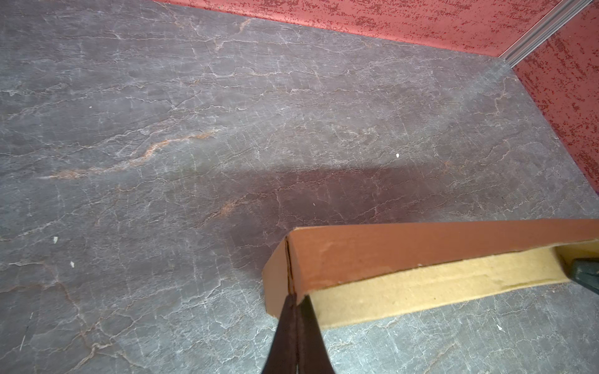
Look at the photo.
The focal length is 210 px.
Query: left/right distance from the fingertips to the box at (371, 271)
I need it in metres.
Result: right by 0.035 m
Query: How much more must the gripper move forward for its fingers to be level with the box at (371, 271), in metres?
Result: 0.008 m
